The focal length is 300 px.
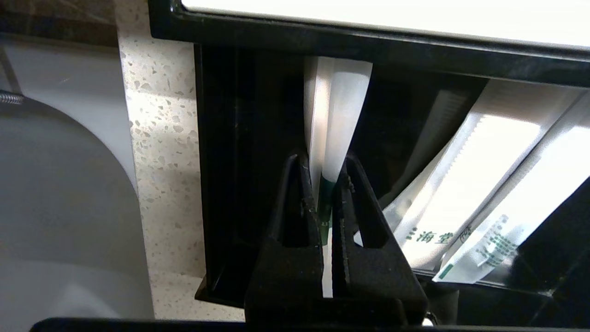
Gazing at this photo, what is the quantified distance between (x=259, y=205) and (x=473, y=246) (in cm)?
11.4

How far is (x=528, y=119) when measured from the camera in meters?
0.117

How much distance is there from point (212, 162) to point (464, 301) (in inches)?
6.24

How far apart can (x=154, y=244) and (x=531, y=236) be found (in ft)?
0.763

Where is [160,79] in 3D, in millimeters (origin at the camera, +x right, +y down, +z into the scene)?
(-72, -48, 159)

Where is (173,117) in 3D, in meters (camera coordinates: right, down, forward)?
(-0.068, -0.029, 0.168)

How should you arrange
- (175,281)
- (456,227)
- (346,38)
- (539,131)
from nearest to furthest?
(346,38) → (539,131) → (456,227) → (175,281)

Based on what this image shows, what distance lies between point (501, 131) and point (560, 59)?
4.6 cm

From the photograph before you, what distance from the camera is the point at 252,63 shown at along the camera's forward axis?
0.140 meters

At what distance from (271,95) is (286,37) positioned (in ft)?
0.203

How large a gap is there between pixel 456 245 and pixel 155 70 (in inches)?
7.17

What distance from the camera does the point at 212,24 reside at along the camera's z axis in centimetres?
8.6

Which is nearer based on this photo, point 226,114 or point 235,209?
point 226,114

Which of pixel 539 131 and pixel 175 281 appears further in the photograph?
pixel 175 281

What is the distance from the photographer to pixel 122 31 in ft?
0.500

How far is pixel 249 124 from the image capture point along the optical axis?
0.154 m

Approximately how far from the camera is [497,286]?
175 millimetres

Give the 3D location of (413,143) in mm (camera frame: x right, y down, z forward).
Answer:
(57, -12, 144)

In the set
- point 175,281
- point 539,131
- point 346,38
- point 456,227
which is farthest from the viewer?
point 175,281

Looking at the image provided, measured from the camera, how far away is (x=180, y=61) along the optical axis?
153 mm

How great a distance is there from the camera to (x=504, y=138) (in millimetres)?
121

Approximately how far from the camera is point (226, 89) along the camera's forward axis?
135mm
